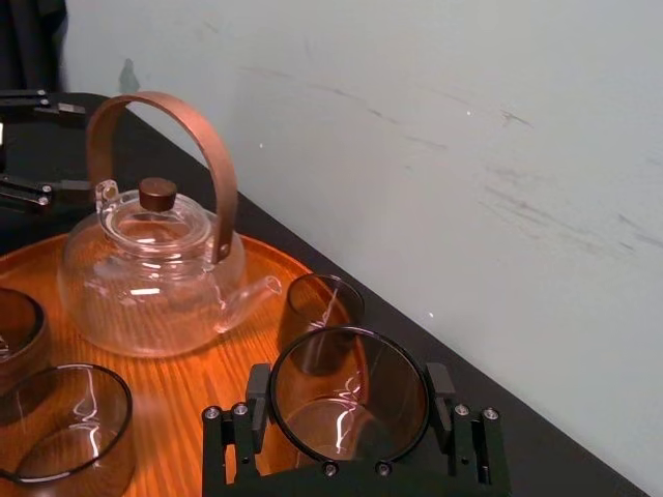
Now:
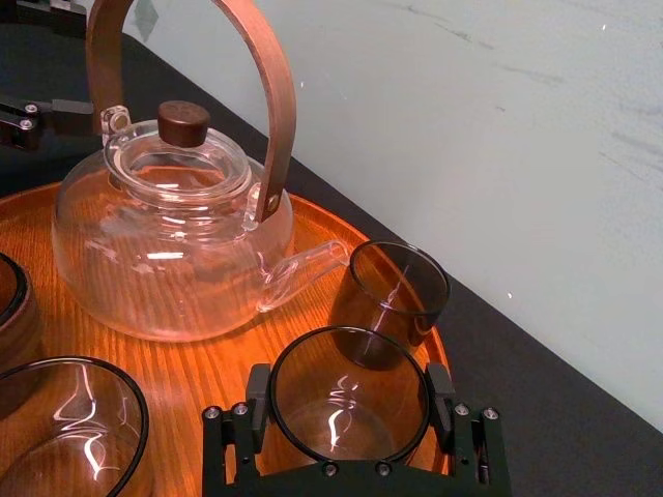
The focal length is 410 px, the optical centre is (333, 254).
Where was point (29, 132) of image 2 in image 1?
[45, 205]
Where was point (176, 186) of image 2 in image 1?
[153, 241]
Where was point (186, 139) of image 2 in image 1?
[160, 205]
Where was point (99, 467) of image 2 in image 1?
[97, 450]
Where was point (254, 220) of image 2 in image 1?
[210, 262]
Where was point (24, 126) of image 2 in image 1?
[42, 202]
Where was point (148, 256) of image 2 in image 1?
[132, 292]
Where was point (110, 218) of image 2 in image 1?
[101, 264]
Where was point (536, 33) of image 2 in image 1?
[426, 114]
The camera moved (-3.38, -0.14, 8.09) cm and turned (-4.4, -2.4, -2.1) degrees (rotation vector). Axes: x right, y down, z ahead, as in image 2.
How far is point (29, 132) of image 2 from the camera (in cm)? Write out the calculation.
In image 1: (45, 205)
Lens distortion: small
Without the rotation = (45, 205) rotated by (4.4, 2.4, 2.1) degrees = (69, 164)
Parallax in x = 69 - 29 = 40 px
Pixels from centre = 69 - 333 = -264 px
Depth = (focal length * move right - pixels from centre * move ahead) / parallax = (410 * (-3.38) - (-264) * 8.09) / 40 = (-1385.8 - (-2135.76)) / 40 = 749.96 / 40 = 18.7 cm
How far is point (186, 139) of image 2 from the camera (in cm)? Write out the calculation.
In image 1: (160, 205)
Lens distortion: small
Without the rotation = (160, 205) rotated by (4.4, 2.4, 2.1) degrees = (180, 168)
Parallax in y = 168 - 139 = 29 px
Pixels from centre = 168 - 254 = -86 px
Depth = (focal length * move down - pixels from centre * move ahead) / parallax = (410 * (-0.14) - (-86) * 8.09) / 29 = (-57.4 - (-695.74)) / 29 = 638.34 / 29 = 22.0 cm
